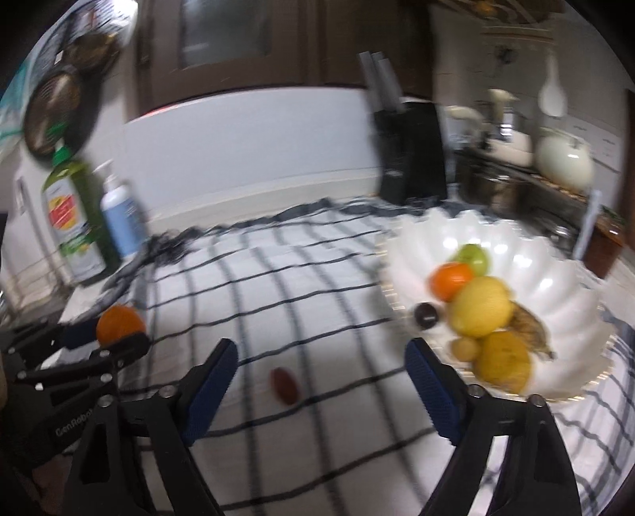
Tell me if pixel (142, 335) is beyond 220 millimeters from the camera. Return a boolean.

false

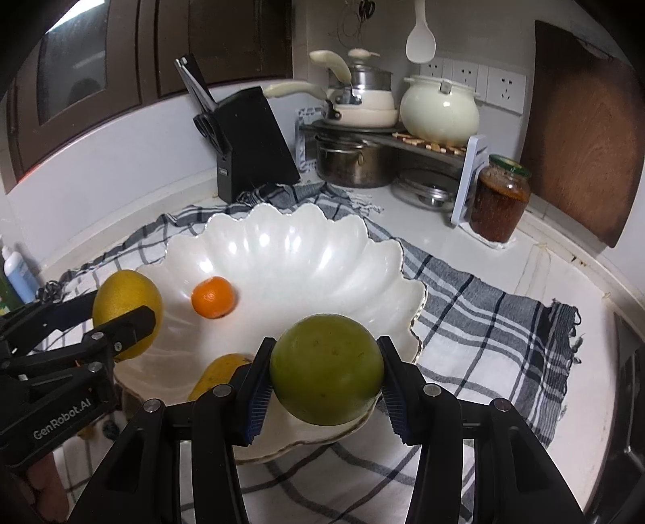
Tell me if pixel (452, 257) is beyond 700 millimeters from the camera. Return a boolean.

false

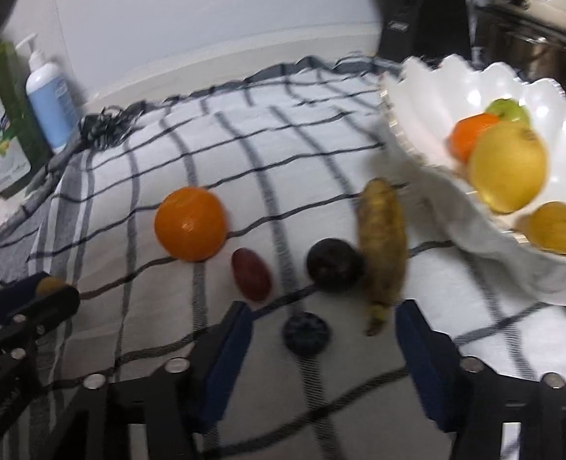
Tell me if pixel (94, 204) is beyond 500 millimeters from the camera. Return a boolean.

false

